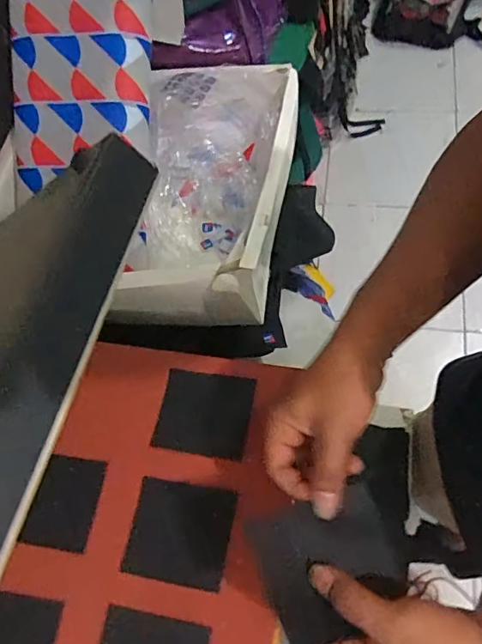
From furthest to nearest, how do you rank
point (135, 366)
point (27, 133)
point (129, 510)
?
point (27, 133), point (135, 366), point (129, 510)

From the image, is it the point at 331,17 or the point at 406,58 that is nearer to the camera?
the point at 331,17

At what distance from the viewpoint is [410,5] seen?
169.6cm

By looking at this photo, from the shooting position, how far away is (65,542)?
487mm

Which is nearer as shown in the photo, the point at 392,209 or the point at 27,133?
the point at 27,133

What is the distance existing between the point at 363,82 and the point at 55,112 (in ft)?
4.31

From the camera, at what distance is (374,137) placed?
1677 millimetres

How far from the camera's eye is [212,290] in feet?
1.94

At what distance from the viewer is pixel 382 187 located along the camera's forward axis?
1.59 metres

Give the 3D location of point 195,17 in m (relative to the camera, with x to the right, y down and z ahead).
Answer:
(-0.070, -0.473, 0.785)

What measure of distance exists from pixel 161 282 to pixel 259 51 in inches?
20.01

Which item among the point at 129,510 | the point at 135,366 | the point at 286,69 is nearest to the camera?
the point at 129,510

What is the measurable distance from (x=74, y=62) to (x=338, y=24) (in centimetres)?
99.3

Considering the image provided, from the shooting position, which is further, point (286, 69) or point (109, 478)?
point (286, 69)

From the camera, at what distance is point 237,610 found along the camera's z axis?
46.0cm

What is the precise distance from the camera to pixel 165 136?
2.796 feet

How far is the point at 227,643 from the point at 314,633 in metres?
0.08

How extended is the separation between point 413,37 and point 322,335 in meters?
1.42

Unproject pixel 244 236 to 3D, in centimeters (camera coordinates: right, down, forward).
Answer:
(0.4, -10.5, 62.1)

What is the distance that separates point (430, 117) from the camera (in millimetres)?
1722

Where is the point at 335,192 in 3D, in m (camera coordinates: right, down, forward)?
(0.290, -0.395, 1.546)

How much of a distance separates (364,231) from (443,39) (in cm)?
84.4

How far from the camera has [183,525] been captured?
19.59 inches
